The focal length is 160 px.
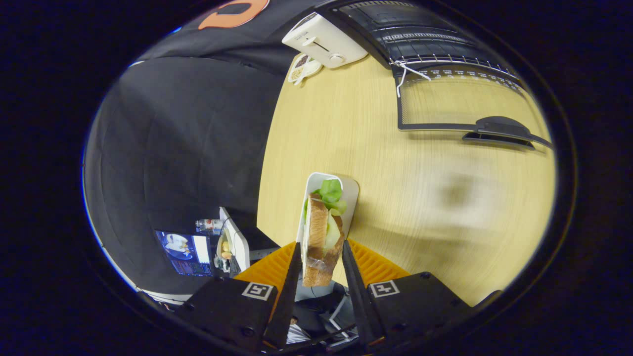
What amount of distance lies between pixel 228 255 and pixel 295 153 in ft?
2.71

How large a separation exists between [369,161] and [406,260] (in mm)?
181

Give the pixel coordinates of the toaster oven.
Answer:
(410, 34)

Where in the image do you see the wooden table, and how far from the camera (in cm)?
[420, 198], 17.6 cm

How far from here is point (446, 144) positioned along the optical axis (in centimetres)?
15.4

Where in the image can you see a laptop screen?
[185, 252]

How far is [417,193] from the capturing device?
0.590 ft

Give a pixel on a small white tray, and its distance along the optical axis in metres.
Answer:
(351, 193), 0.222 metres

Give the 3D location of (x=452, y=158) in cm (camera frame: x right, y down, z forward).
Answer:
(16.7, -3.2, 14.7)

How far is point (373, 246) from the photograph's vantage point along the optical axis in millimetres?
214

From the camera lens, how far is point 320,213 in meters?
0.13

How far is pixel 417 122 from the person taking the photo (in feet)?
0.59

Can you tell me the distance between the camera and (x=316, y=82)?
14.39 inches

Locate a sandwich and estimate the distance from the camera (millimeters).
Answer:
[320, 233], 129 millimeters

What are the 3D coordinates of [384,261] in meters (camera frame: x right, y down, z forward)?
(0.048, 0.070, 0.097)

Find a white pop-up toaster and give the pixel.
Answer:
(324, 42)

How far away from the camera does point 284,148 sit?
409mm

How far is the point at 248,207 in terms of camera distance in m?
1.05

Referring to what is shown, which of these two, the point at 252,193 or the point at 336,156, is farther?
the point at 252,193

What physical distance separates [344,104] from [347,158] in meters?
0.14

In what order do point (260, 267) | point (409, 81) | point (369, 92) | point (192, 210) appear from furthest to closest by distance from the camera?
1. point (192, 210)
2. point (369, 92)
3. point (409, 81)
4. point (260, 267)

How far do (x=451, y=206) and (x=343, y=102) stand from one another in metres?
0.28
